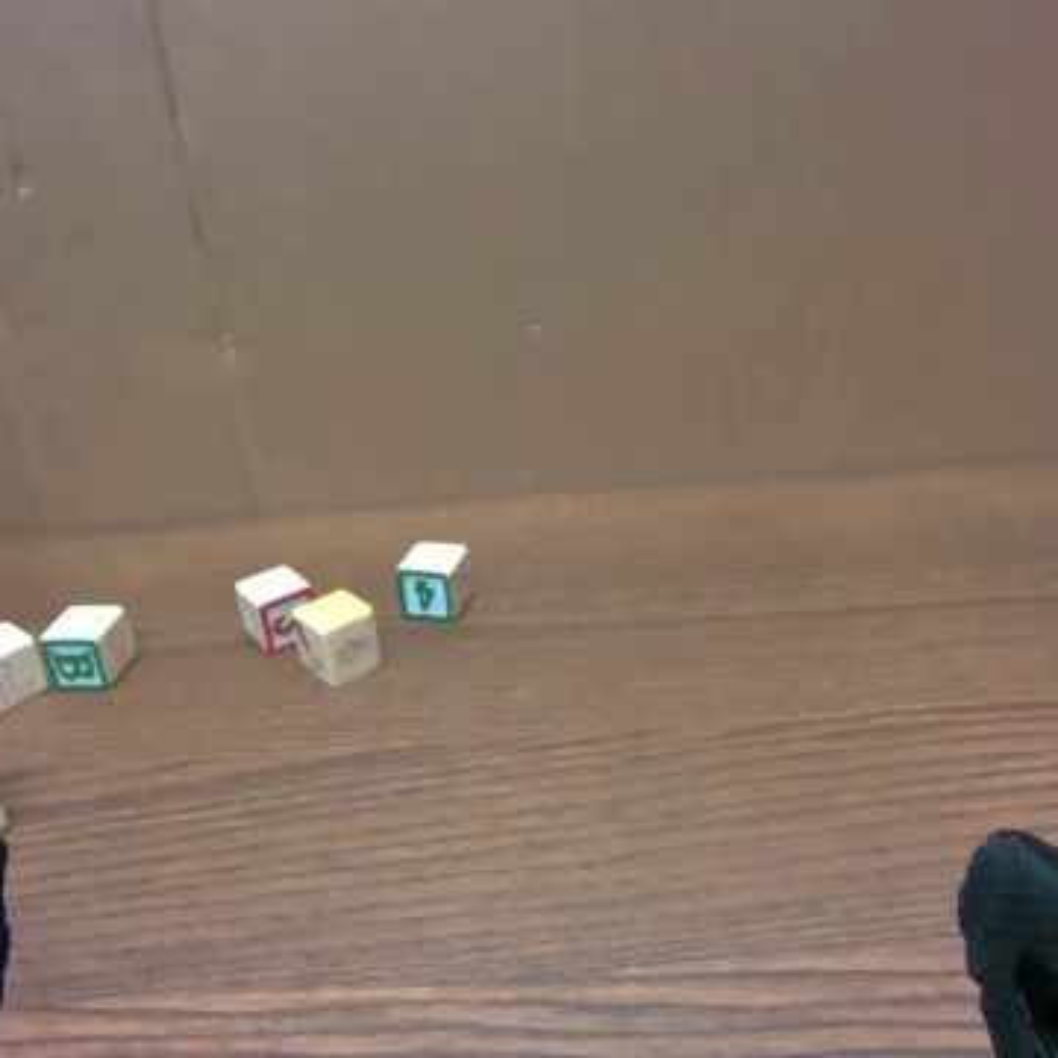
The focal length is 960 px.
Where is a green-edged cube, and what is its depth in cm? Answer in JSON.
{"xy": [436, 568], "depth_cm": 49.0}
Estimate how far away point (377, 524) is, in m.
0.620
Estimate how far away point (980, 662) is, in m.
0.429
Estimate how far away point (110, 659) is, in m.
0.466
